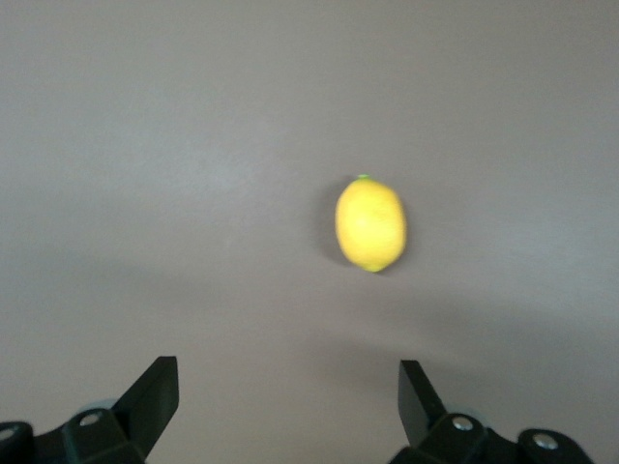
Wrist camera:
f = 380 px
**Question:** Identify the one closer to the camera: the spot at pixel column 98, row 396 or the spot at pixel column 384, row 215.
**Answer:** the spot at pixel column 384, row 215

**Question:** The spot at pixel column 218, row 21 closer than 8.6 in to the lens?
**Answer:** nope

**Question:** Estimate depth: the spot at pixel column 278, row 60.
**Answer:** 15.2 in

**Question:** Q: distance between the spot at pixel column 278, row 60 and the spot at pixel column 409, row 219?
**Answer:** 8.4 in

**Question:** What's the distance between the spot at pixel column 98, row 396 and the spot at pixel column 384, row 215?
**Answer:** 14.0 in

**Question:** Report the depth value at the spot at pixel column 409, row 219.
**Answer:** 15.0 in

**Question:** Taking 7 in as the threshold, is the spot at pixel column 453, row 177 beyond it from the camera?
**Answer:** yep

